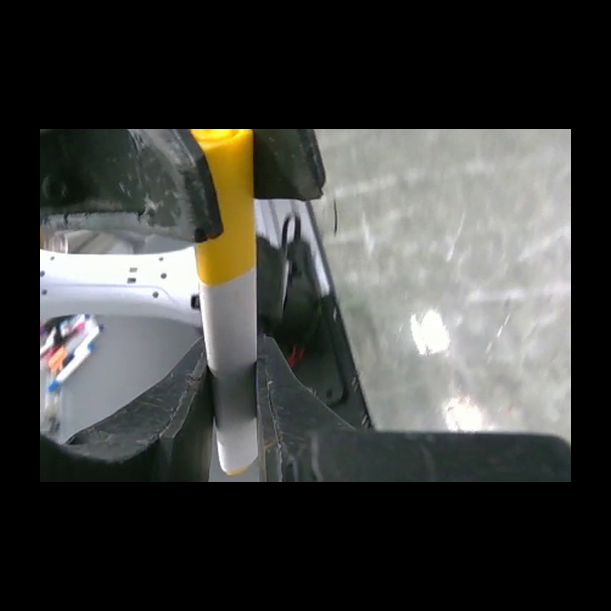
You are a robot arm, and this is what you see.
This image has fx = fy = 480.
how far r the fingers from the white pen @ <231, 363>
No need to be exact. Around 3cm to the white pen @ <231, 363>.
